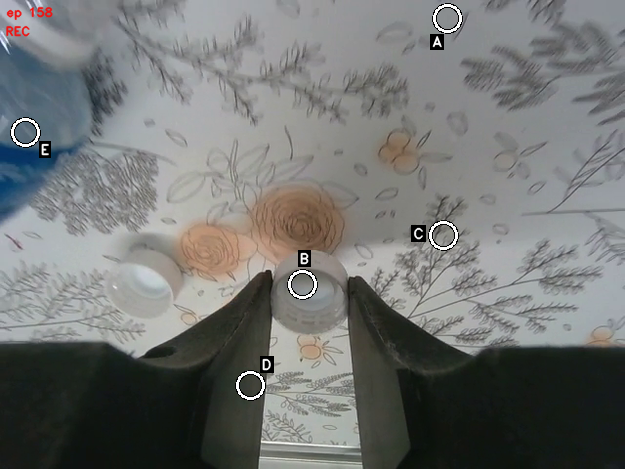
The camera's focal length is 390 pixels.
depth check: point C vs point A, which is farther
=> point C
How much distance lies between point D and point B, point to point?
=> 55 mm
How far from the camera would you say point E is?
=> 105 mm
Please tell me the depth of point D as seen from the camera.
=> 90 mm
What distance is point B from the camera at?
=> 141 mm
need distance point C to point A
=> 81 mm
